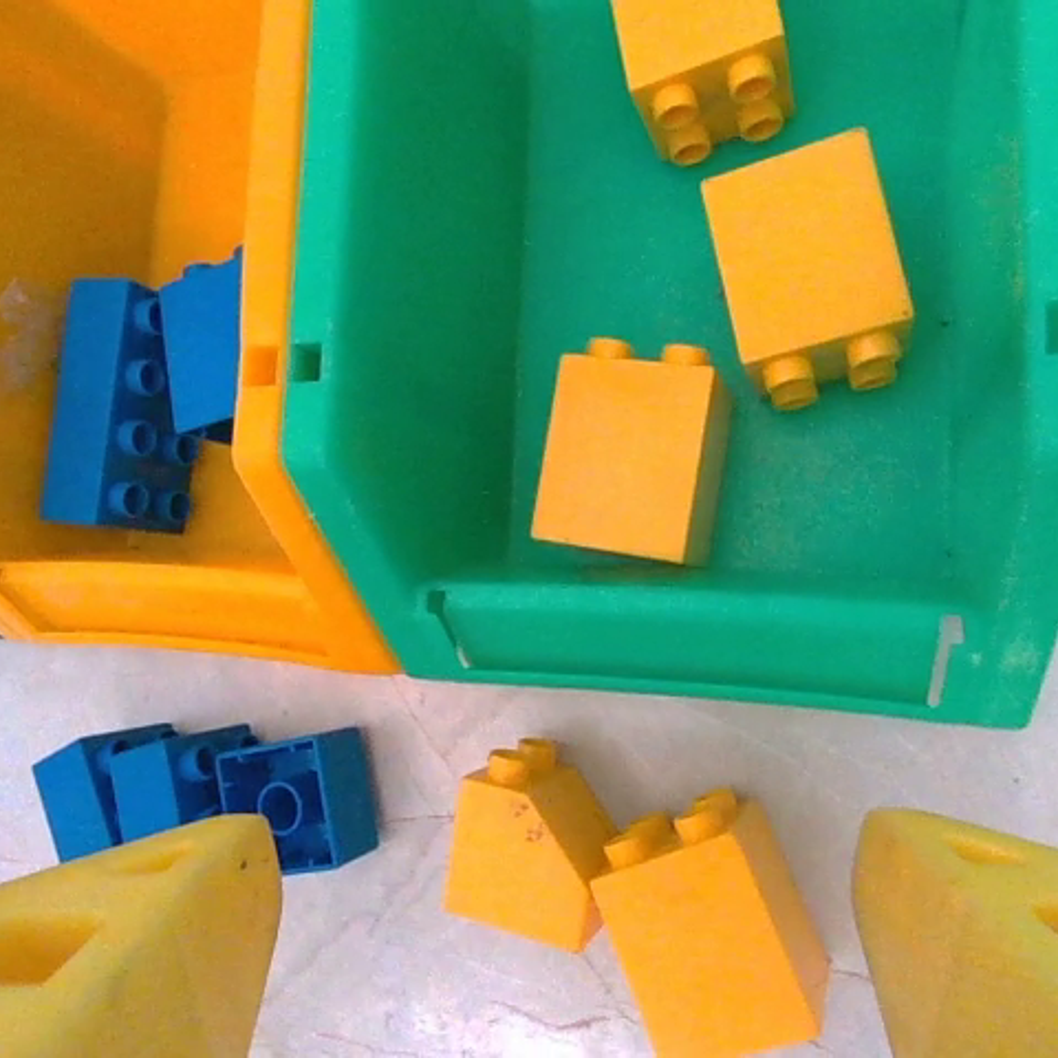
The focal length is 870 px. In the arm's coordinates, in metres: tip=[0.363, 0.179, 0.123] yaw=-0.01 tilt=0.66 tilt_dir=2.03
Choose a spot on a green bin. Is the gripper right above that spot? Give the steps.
Green bin: pixel (695, 638)
Spot straight below the gripper: (724, 741)
Offset right in the image ~ 0.003 m
Offset up in the image ~ 0.023 m
Image right, in the arm's axes = (cos(yaw), sin(yaw)) = (cos(-0.01), sin(-0.01)) = (1.000, -0.010)
Image up, in the arm's axes = (-sin(yaw), cos(yaw)) = (0.010, 1.000)
Move = offset right * image right + offset up * image up = 0.003 * (1.000, -0.010) + 0.023 * (0.010, 1.000) = (0.003, 0.023) m
Target = tip + move = (0.363, 0.179) + (0.003, 0.023) = (0.366, 0.202) m
Length of the move = sqrt(0.003**2 + 0.023**2) = 0.023 m
Lined up (within 0.02 m)? 0.023 >= 0.02, so no
